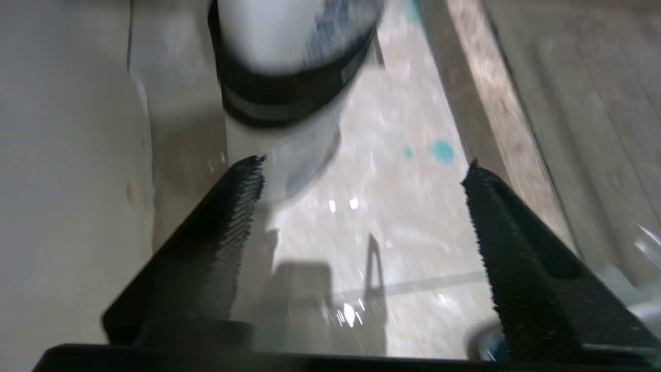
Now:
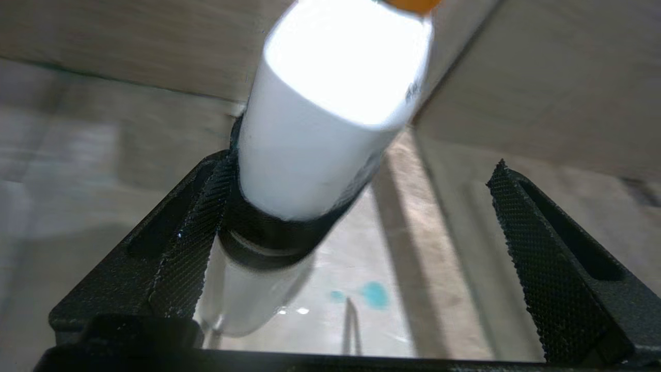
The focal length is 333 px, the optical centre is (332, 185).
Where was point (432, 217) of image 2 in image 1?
[497, 74]
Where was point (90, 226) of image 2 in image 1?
[199, 102]
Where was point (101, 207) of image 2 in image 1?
[203, 86]
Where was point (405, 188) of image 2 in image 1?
[471, 48]
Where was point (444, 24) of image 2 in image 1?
out of view
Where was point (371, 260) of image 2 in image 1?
[437, 120]
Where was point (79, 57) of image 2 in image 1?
out of view
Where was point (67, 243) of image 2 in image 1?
[187, 116]
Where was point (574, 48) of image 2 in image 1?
out of view
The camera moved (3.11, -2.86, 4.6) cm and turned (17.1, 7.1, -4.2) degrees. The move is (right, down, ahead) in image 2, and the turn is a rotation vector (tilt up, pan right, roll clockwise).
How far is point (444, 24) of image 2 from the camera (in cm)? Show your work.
In image 1: out of view, so can't triangulate
Estimated depth ≈ 30.9 cm
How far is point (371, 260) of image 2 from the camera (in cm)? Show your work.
In image 1: (437, 120)
Lens distortion: small
With the camera's turn undone = (437, 120) rotated by (-17.1, -7.1, 4.2) degrees = (393, 227)
Shift in y = 227 − 260 = -33 px
Pixels from centre = 227 − 185 = 42 px
Depth = (focal length × move down − pixels from centre × move ahead) ÷ shift = (333 × (-2.86) − 42 × 4.6) ÷ (-33) = (-952.38 − 193.2) ÷ (-33) = -1145.58 ÷ (-33) = 34.7 cm
